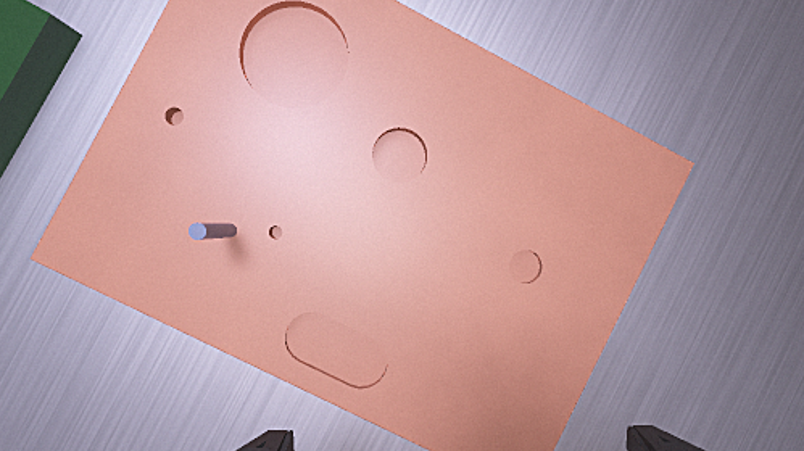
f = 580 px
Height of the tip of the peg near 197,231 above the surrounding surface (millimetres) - 42 millimeters
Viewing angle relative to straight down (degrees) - 4°
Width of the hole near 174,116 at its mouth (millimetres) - 7 millimeters
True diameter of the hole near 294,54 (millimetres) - 40 millimeters
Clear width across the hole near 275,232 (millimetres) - 5 millimeters
